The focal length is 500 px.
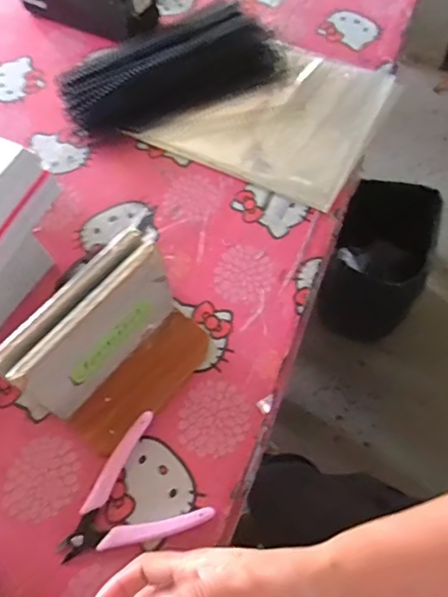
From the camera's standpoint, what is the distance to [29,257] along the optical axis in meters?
0.496

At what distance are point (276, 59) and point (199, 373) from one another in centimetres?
42.8

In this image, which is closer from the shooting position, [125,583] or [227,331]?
[125,583]

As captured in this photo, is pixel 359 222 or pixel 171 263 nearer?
pixel 171 263

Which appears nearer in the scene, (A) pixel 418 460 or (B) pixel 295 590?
(B) pixel 295 590

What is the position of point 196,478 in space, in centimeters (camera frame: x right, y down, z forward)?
(-2.4, 15.3, 43.5)

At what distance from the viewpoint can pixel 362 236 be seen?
1.391m

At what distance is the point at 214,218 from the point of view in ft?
1.811

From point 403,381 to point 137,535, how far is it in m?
1.088

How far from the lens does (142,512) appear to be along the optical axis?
0.424 meters

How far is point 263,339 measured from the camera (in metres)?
0.489

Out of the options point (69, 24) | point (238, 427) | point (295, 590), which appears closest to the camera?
point (295, 590)

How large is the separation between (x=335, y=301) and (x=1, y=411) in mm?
967

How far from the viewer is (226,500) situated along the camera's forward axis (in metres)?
0.426

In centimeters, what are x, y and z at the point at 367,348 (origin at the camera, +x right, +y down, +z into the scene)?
(39.1, 13.4, 138.1)

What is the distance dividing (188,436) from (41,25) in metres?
0.625

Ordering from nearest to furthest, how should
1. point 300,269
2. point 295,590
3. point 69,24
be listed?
point 295,590, point 300,269, point 69,24

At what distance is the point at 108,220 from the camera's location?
554 mm

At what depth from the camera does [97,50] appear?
67.3 centimetres

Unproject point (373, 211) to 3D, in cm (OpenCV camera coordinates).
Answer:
(39.1, -22.9, 131.0)

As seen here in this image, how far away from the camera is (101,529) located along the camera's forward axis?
41.5 centimetres

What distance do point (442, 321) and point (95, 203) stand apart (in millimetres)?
1137

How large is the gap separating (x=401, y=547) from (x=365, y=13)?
2.267ft
